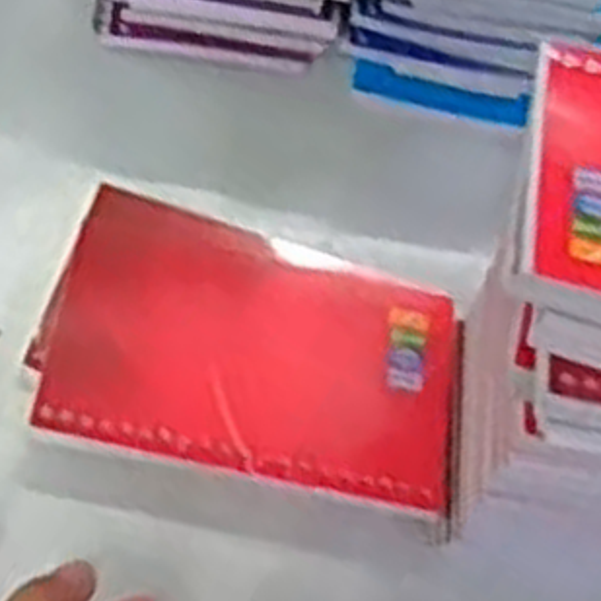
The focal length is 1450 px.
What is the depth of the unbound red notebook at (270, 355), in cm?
47.9
